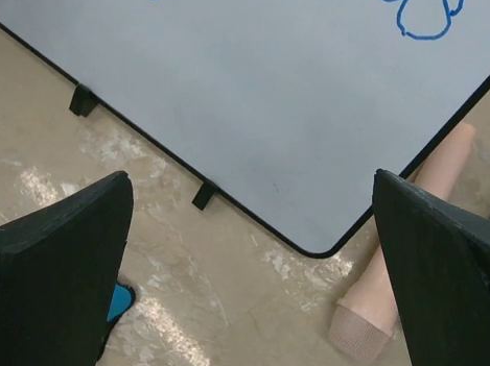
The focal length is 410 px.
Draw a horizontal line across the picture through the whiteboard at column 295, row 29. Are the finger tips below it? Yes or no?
Yes.
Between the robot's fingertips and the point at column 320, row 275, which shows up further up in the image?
The robot's fingertips.
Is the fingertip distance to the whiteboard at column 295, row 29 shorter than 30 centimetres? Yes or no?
Yes.
